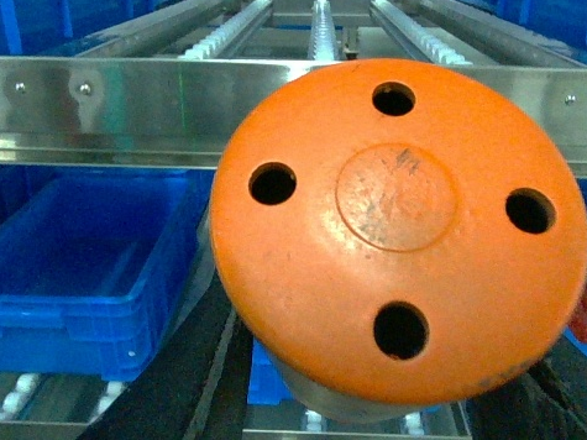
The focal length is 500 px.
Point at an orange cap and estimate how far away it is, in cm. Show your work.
Pixel: (397, 241)
Edge pixels: (227, 147), (567, 317)
Size in the image = √((567 − 227)² + (317 − 147)²) = 380 px
Physical size ≈ 5.1 cm
Depth = focal length × physical size / size in the image = 500 × 5.1 / 380 = 6.7 cm
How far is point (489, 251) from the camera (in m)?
0.063
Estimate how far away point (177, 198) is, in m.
1.098
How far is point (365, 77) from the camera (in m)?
0.069
